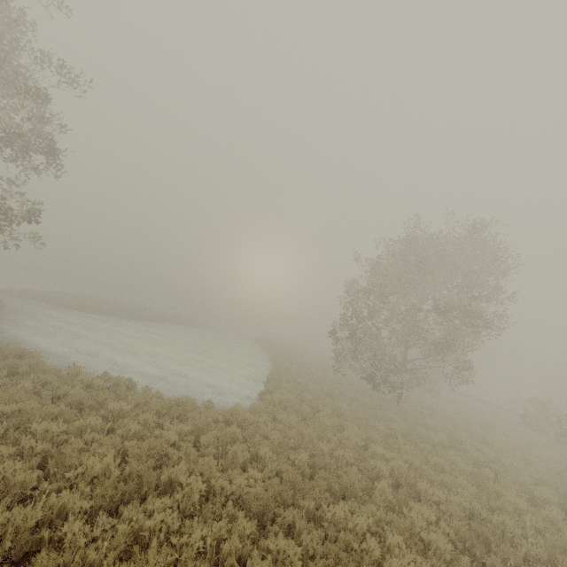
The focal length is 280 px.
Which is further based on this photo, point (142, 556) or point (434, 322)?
point (434, 322)

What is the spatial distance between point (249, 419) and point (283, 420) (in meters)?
1.92

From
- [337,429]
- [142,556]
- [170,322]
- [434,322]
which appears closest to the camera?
[142,556]

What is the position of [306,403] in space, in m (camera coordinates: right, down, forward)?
(1.27, 6.49, 15.32)

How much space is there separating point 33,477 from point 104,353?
12.6 metres

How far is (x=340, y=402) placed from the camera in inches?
685

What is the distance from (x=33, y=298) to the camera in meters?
30.5

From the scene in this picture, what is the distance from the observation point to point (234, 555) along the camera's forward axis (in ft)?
15.4

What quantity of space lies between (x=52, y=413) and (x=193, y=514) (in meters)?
5.43

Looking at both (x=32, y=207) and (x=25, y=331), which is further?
(x=25, y=331)

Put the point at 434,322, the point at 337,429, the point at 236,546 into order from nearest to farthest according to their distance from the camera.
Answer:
the point at 236,546
the point at 337,429
the point at 434,322

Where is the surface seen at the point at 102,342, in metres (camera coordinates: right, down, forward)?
(-12.56, 4.08, 19.66)

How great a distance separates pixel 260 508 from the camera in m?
6.06

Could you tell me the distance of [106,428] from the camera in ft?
25.5

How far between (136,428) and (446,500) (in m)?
9.39

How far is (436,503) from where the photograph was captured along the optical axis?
8.41m

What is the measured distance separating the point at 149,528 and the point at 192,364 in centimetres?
1588

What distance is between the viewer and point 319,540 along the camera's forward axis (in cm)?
555

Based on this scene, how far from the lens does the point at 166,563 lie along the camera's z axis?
172 inches

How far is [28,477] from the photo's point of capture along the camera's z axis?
5.12 metres

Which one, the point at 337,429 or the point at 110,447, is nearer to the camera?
the point at 110,447
